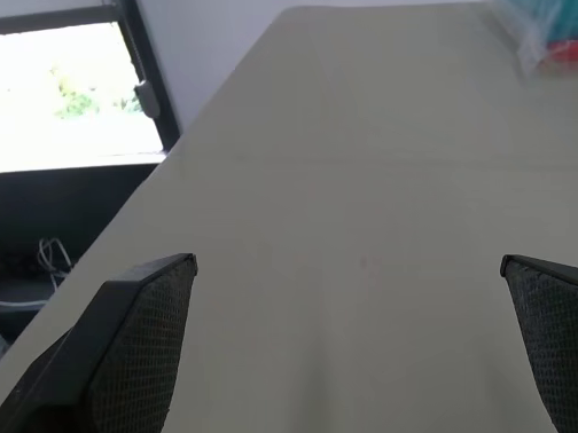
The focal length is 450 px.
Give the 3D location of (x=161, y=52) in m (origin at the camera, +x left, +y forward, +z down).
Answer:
(0.266, 0.972, -0.344)

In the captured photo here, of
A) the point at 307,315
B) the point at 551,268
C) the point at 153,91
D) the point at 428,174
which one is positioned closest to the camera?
the point at 551,268

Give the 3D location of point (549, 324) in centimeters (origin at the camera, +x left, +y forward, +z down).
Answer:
(-4.9, 8.2, 2.0)

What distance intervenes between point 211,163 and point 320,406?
22.2 centimetres

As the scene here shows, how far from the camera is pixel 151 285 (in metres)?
0.078

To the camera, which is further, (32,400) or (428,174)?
(428,174)

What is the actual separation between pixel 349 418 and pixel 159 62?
959 millimetres

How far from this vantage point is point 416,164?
31.6 centimetres

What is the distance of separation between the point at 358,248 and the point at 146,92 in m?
0.867

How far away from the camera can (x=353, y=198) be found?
0.291 m

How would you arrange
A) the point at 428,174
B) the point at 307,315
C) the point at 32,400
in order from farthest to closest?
the point at 428,174 > the point at 307,315 > the point at 32,400

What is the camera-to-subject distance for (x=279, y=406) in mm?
177

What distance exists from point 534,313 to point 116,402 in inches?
3.04

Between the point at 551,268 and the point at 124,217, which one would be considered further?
the point at 124,217

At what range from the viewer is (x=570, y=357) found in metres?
0.074

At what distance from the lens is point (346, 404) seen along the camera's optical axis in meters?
0.173

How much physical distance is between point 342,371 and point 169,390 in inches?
4.62

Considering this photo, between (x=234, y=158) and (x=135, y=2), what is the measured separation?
726 mm

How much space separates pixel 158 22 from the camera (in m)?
0.934

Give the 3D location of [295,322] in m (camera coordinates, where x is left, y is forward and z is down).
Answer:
(-0.003, 0.212, 0.050)

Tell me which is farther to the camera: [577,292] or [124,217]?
[124,217]

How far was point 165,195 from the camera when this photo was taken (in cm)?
32.2

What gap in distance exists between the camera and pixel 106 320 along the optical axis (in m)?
0.068
